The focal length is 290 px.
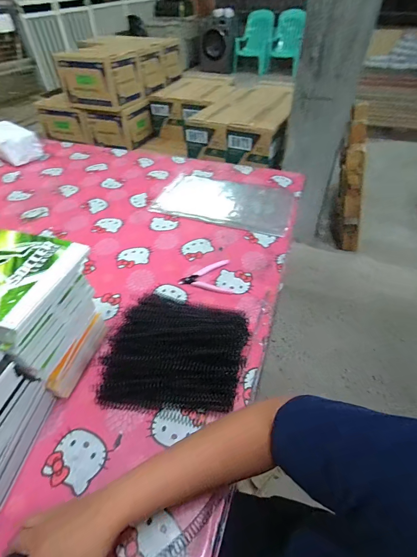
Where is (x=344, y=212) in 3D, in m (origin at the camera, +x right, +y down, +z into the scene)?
(0.848, -0.412, 1.838)

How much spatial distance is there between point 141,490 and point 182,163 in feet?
3.368

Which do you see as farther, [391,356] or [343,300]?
[343,300]

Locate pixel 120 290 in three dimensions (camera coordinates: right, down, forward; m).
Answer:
(-0.198, 0.026, 0.659)

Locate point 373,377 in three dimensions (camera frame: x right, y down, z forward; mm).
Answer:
(774, 462, 1378)

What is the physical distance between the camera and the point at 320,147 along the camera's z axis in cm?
163.3

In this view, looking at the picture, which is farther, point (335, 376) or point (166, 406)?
point (335, 376)

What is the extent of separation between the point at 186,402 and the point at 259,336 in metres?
0.188

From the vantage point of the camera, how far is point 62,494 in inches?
15.63

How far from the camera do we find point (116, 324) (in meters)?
0.534

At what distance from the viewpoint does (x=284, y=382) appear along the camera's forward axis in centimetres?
137.0

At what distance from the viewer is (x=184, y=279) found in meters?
0.661

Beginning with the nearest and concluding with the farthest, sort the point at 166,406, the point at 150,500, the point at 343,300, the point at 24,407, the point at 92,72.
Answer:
1. the point at 150,500
2. the point at 24,407
3. the point at 166,406
4. the point at 343,300
5. the point at 92,72

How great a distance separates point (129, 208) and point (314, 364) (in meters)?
1.119

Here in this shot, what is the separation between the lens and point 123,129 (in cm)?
204.5

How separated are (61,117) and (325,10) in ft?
5.929

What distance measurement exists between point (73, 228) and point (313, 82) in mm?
1362

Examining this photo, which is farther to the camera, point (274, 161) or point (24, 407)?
point (274, 161)

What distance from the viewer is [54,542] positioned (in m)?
0.306

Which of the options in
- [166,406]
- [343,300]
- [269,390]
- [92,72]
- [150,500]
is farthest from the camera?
[92,72]

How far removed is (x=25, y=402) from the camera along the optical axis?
15.86 inches

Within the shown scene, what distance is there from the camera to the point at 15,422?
0.391m

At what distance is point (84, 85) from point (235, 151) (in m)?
1.132
